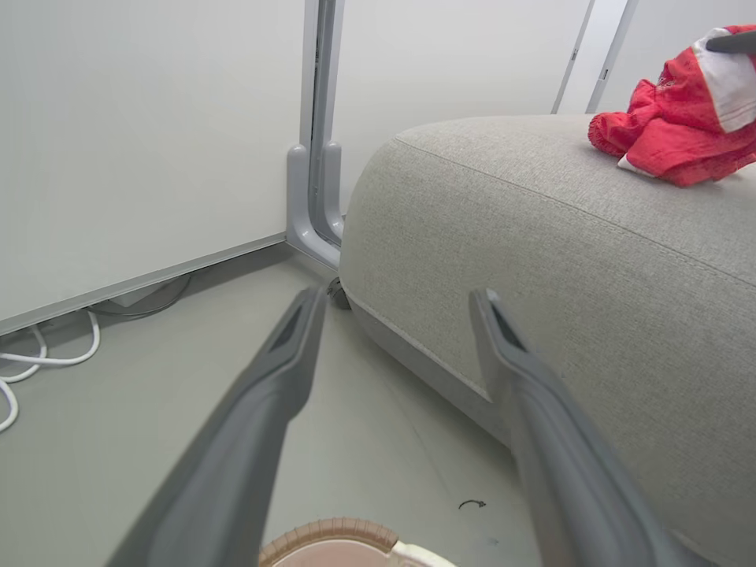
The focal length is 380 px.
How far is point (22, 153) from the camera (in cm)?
38.6
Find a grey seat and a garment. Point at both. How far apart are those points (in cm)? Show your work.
Grey seat: at (709, 298), depth ≈ 26.9 cm
Garment: at (695, 131), depth ≈ 33.8 cm
Difference across the image ≈ 15.2 cm
Depth difference = 33.8 − 26.9 = 6.9 cm
Total distance = √(difference across the image² + depth difference²) = √(15.2² + 6.9²) = 16.7 cm
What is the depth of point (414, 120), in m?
0.867
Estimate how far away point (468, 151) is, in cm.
40.1
